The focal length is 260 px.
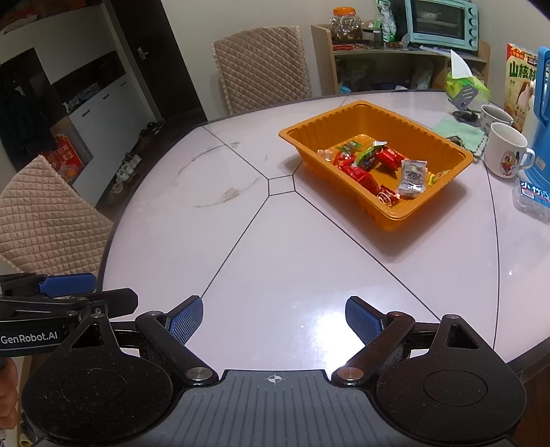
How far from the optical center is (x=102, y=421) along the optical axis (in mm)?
33

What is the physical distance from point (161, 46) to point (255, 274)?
316.6cm

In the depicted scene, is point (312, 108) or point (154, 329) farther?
point (312, 108)

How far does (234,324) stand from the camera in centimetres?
30.6

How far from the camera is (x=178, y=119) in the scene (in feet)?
9.14

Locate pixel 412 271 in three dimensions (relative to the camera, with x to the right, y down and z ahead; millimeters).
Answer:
(176, 42, 293)

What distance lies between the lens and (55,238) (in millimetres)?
717

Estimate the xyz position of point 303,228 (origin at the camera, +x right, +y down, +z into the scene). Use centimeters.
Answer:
(4.1, -1.5, 37.7)

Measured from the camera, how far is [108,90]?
1971mm

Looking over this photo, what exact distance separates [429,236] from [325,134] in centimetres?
27.3

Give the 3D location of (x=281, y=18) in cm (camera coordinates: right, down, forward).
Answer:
(3.4, -117.7, 100.6)

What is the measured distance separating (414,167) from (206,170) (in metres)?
0.41

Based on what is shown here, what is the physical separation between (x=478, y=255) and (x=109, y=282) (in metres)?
0.60

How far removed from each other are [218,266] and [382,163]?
0.32 meters

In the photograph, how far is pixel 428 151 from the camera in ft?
1.22

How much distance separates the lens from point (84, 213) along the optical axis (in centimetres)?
84.0

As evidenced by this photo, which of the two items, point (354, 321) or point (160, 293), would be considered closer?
point (354, 321)

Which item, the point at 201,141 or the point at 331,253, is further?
the point at 201,141

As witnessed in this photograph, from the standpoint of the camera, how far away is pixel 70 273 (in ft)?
2.53

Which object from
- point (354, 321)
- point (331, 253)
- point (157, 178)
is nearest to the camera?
point (354, 321)

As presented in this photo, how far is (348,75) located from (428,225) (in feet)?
4.22

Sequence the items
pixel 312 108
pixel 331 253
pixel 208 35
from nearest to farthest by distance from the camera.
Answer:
pixel 331 253 → pixel 312 108 → pixel 208 35

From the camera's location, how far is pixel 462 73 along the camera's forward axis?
1.487 feet
